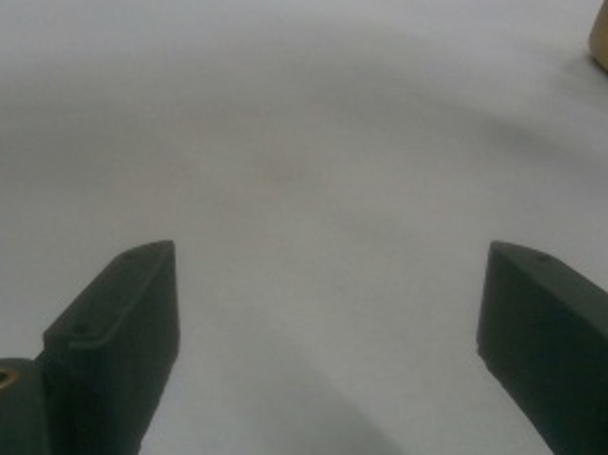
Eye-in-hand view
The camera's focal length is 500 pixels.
The surface at 521,63 has a depth from the camera of 12.1 inches.
Between the surface at 340,442 and the surface at 153,77, the more distant from the lens is the surface at 153,77.
Measured from the camera, the farther of the surface at 123,98 and the surface at 5,322 is the surface at 123,98.
The estimated distance from the surface at 340,442 to the surface at 123,98 is 8.4 inches.
